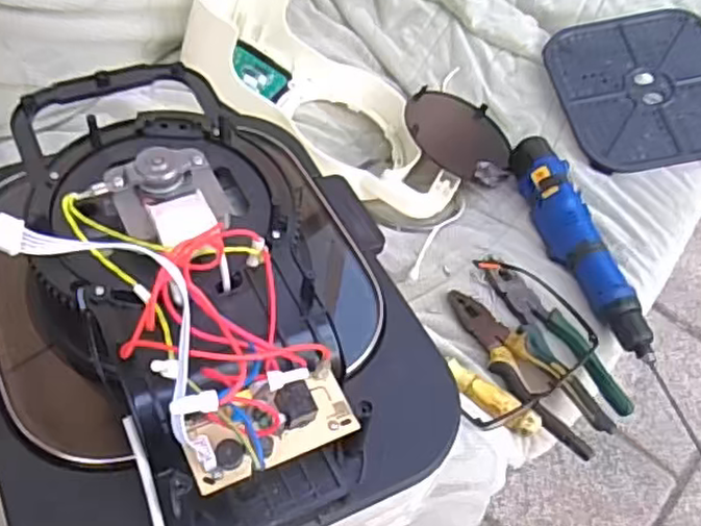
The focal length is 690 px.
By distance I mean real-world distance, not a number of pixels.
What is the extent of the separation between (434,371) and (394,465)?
7.1 cm

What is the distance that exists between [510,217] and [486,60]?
22.8 centimetres

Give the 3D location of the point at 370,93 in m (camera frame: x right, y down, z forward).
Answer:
(0.022, -0.198, 0.833)

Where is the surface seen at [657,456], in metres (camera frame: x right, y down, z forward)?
(0.461, 0.293, 1.045)

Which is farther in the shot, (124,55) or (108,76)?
(124,55)

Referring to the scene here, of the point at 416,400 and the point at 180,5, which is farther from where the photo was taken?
the point at 180,5

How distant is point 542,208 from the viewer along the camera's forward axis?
757mm

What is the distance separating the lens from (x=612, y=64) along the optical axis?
2.883ft

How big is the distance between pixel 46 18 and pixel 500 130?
513 millimetres

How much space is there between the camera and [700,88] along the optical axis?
861 millimetres

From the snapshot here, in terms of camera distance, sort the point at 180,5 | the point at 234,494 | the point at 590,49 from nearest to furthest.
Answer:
the point at 234,494 < the point at 180,5 < the point at 590,49

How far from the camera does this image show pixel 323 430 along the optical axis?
35.6cm

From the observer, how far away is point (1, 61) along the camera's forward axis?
2.039ft

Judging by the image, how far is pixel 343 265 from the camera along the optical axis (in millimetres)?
485

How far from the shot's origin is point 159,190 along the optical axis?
1.299 feet

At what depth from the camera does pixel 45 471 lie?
14.62 inches

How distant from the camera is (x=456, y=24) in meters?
0.912

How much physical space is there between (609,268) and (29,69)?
587 millimetres

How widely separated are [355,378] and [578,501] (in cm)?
69.7

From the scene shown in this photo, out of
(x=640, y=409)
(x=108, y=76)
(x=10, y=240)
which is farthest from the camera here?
(x=640, y=409)

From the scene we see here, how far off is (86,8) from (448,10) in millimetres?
464

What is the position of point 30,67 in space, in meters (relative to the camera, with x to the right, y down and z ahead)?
(-0.296, -0.180, 0.640)

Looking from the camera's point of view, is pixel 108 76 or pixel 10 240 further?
pixel 108 76
